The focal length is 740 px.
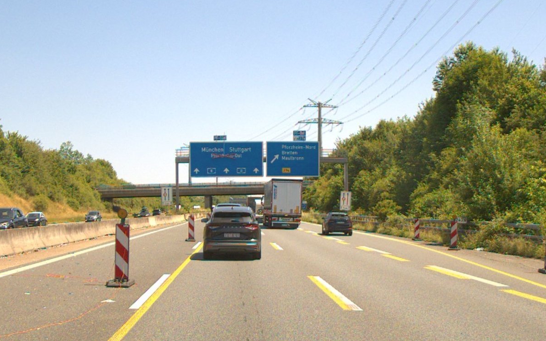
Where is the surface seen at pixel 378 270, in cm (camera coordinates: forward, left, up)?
(1910, -272, -249)

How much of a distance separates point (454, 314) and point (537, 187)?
863 inches

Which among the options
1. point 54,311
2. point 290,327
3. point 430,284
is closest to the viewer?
point 290,327

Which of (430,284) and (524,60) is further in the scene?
(524,60)

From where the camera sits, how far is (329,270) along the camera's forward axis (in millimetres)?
18941

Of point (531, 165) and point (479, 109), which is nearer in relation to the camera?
point (531, 165)

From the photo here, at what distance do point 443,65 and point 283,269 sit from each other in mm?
52745

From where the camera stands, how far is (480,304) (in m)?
12.4

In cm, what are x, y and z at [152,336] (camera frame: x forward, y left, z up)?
(880, 145, -191)

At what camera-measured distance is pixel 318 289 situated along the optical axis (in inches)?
560

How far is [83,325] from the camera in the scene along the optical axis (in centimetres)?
959

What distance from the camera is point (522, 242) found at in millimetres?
29006

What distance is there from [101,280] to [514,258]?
15.8 meters

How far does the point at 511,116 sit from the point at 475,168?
54.1 ft

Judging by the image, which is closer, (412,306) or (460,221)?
(412,306)

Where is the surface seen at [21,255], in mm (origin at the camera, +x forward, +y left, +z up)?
(23132, 7972, -2569)

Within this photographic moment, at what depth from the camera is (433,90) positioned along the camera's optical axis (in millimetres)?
68998

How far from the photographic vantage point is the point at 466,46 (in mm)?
67878

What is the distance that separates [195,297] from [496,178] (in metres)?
26.6

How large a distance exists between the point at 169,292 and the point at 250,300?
1.76m

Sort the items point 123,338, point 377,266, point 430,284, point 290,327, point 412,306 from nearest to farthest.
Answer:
point 123,338, point 290,327, point 412,306, point 430,284, point 377,266

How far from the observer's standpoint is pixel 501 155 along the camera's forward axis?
1464 inches

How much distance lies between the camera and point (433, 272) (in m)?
19.1
